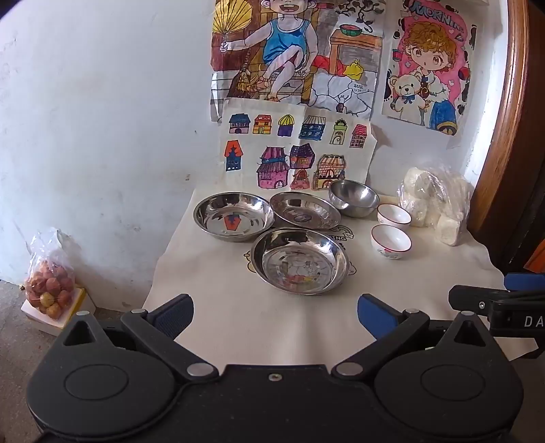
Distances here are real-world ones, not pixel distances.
### Between the spot at 110,249 and the spot at 490,236, how far is it?
124cm

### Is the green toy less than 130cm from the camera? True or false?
no green toy visible

### At which pixel can you see the far-middle plate, and how far away, in cm?
305,210, 58cm

### Is a deeper steel bowl visible? True or false?
true

